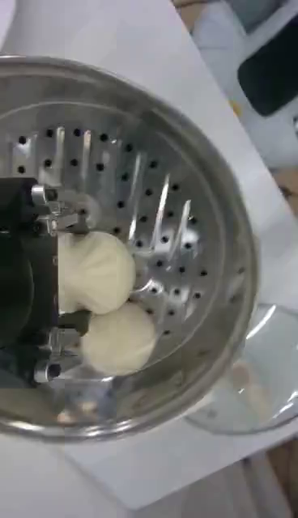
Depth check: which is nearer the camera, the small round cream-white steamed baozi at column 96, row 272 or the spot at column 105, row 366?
The small round cream-white steamed baozi at column 96, row 272
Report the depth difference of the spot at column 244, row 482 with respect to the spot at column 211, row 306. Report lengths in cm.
79.9 cm
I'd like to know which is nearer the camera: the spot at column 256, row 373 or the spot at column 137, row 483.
The spot at column 256, row 373
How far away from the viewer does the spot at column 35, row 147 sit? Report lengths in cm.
22.4 cm
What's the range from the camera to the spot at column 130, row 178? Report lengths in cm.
23.1 cm
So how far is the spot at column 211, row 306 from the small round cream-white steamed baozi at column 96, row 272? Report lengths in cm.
12.3 cm
